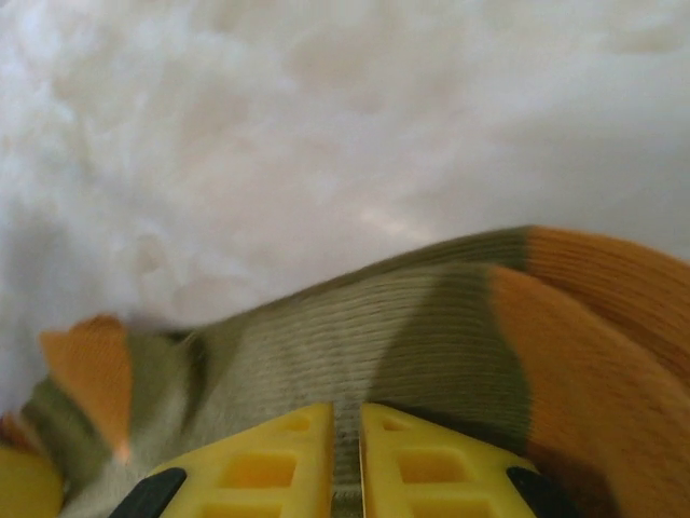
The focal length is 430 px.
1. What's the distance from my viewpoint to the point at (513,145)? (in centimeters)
Approximately 8.6 cm.
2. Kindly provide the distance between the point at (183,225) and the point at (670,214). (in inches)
Approximately 4.9 in.
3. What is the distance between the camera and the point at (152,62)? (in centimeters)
Approximately 14.6 cm.
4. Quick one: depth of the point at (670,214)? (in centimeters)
Approximately 7.3 cm.
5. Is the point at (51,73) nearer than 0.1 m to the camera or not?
No.
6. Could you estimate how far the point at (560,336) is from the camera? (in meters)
Approximately 0.072 m.
